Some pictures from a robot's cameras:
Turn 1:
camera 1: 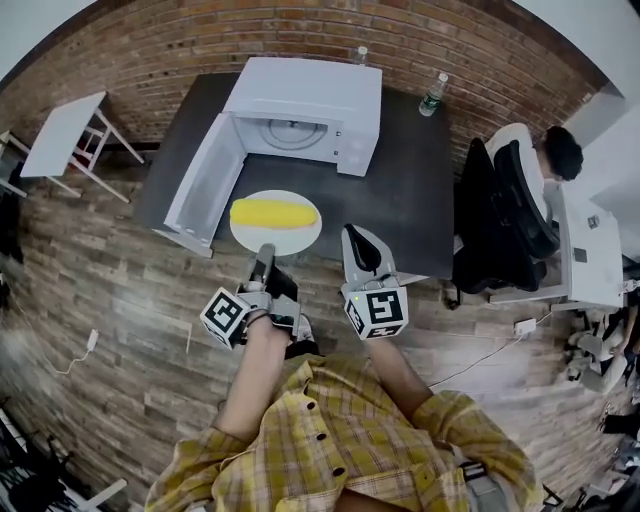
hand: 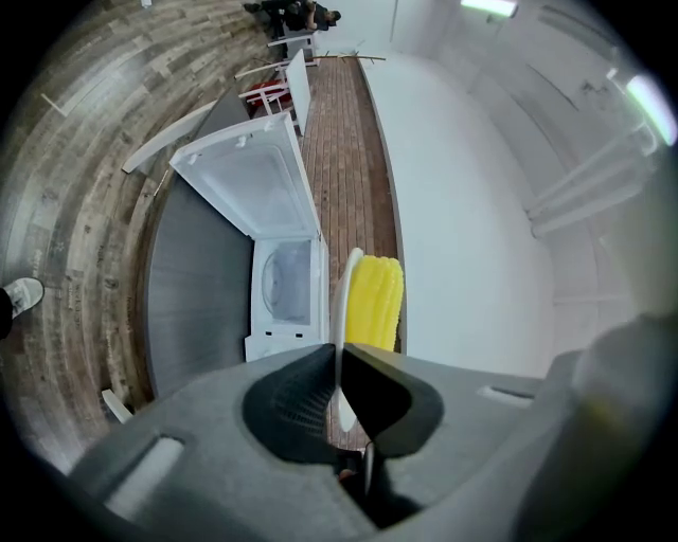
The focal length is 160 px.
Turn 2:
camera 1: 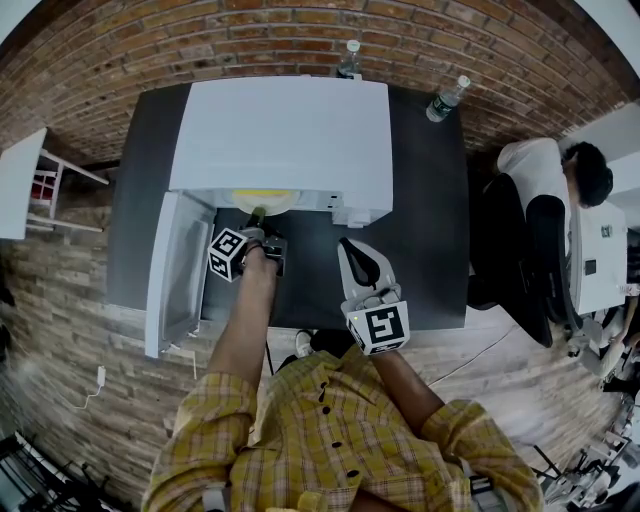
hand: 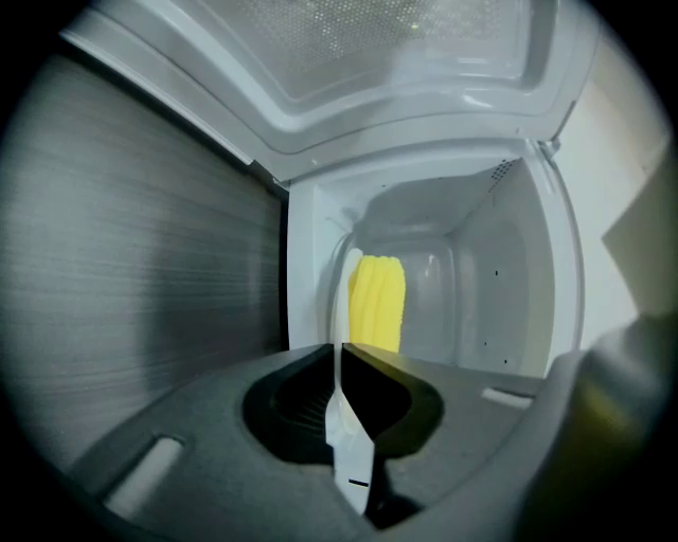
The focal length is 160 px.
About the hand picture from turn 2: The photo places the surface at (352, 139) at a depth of 9 cm.
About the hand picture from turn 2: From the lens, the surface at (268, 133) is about 8 cm away.
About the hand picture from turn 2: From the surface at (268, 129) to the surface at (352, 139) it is 6 cm.
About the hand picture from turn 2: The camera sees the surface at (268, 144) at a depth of 9 cm.
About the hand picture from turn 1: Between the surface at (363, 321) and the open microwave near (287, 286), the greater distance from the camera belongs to the open microwave near (287, 286).
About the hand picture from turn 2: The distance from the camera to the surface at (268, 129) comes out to 8 cm.
